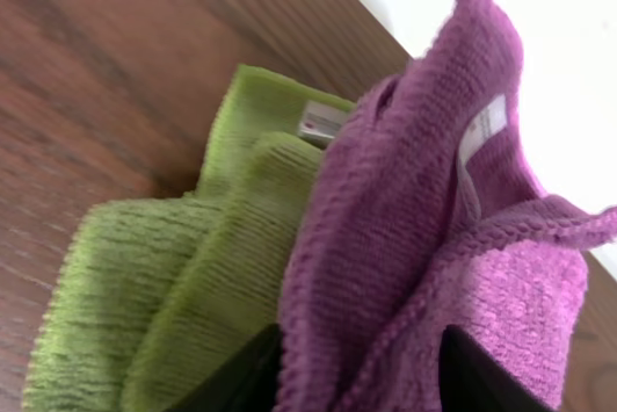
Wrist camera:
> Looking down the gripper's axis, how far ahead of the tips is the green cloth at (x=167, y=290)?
1.5cm
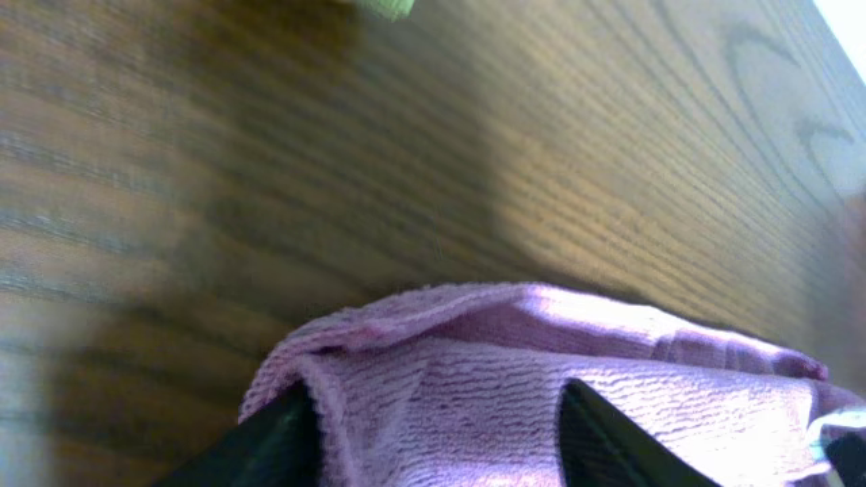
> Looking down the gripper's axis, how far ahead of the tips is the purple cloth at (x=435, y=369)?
1.0cm
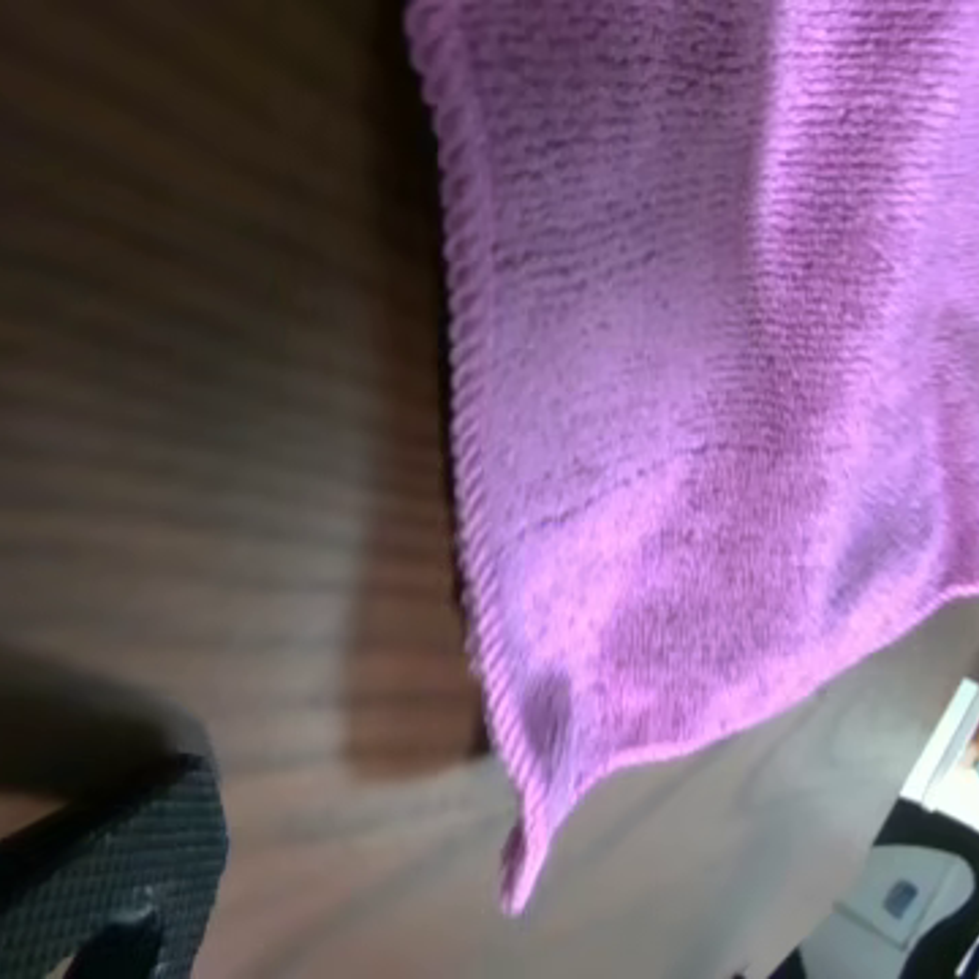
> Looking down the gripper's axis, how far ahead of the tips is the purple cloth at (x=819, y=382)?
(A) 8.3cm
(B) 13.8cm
(A) 8.3cm
